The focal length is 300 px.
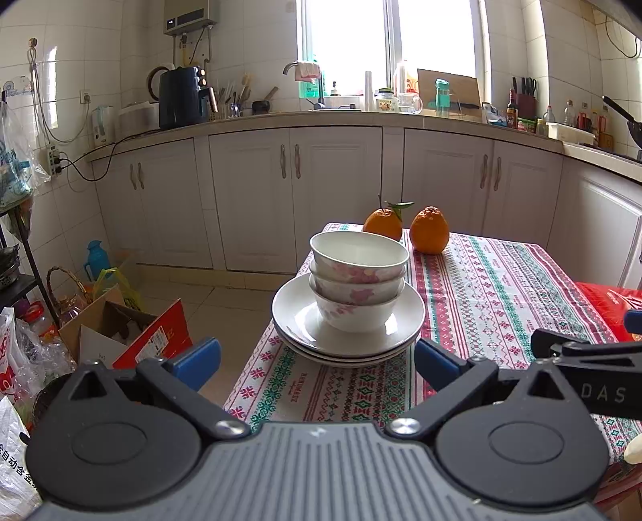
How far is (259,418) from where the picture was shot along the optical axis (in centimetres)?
25.9

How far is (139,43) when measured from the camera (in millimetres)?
1239

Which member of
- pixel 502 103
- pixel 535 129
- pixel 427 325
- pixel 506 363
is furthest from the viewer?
pixel 502 103

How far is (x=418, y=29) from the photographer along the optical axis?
122.2 centimetres

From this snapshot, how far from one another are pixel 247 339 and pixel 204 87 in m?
1.176

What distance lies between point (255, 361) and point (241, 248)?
1137 mm

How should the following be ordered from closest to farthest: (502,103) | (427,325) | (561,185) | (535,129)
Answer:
(427,325)
(561,185)
(535,129)
(502,103)

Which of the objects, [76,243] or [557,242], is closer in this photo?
[557,242]

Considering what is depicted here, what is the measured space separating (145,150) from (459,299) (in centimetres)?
148.8

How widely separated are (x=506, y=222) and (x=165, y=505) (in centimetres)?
139.4

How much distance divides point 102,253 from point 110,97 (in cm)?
100.3

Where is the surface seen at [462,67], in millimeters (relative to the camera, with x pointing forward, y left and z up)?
(1279, -826, 1166)

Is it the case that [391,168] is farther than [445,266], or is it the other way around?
[391,168]

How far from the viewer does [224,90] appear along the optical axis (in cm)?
142.8

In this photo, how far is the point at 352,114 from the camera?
101.8cm

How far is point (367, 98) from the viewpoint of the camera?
4.437ft

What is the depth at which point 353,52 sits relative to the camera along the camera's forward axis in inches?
53.66

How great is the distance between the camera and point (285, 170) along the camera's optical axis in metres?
1.193

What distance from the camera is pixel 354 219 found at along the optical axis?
1246 millimetres

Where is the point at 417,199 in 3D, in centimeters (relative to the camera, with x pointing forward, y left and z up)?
(115.7, -40.6, 28.7)

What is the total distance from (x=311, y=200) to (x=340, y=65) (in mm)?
898

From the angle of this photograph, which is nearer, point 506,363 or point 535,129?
point 506,363

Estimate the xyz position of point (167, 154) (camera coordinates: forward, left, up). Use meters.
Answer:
(1.222, 0.716, 0.548)
